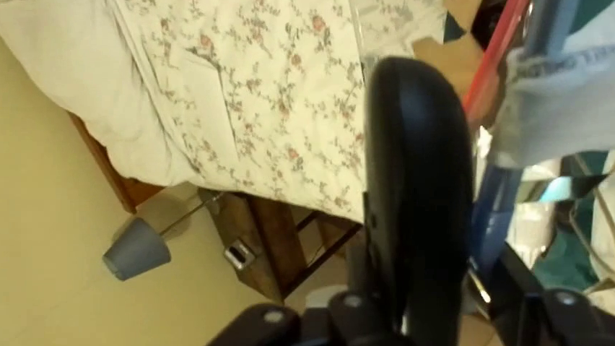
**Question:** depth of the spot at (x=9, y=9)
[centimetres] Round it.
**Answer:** Roughly 139 cm

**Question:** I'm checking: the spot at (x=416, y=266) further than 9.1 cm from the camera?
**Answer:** Yep

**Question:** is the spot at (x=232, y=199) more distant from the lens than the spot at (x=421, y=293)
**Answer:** Yep

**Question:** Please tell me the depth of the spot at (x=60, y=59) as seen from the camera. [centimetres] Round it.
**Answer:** Roughly 145 cm

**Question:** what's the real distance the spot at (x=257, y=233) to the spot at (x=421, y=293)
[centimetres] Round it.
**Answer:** Roughly 192 cm

